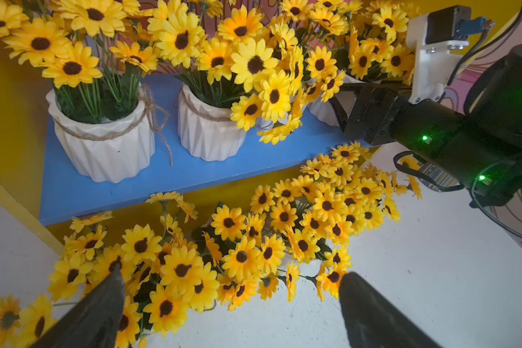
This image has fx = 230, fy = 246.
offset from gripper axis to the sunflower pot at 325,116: right 0.155 m, down 0.034 m
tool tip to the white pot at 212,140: 0.184 m
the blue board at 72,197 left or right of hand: left
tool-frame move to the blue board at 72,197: left 0.161 m, down 0.058 m, forward 0.131 m
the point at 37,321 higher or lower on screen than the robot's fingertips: lower
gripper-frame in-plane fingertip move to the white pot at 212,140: left 0.021 m, down 0.021 m
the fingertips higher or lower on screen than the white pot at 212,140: lower
